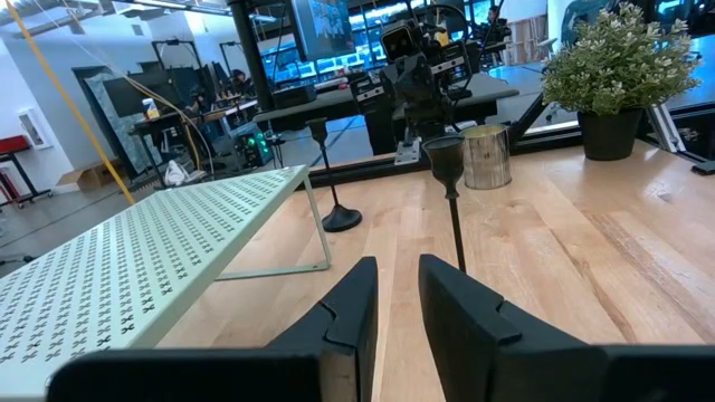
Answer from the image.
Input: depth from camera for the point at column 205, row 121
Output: 4009 millimeters
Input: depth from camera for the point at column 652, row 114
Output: 592 millimeters
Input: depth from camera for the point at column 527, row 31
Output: 4040 millimeters
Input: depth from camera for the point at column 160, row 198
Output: 460 millimeters
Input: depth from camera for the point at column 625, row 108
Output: 543 millimeters
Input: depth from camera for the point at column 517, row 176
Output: 614 millimeters
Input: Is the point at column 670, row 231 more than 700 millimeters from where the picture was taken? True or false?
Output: false
